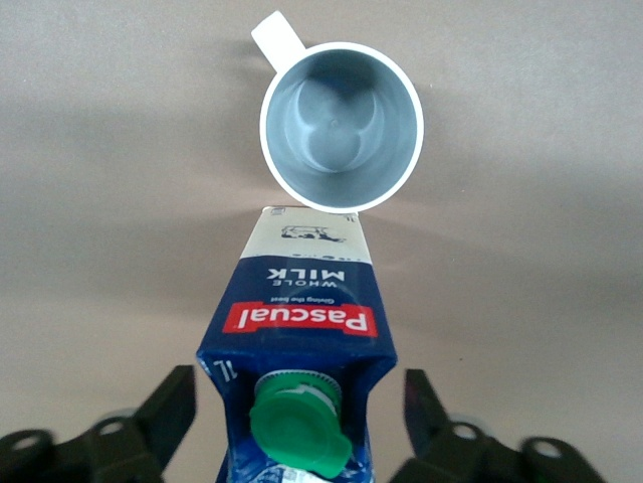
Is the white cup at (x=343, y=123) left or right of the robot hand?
right
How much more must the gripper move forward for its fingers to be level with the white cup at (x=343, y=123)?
12.8 cm
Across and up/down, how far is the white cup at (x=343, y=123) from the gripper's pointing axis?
right by 2.3 cm and up by 14.0 cm
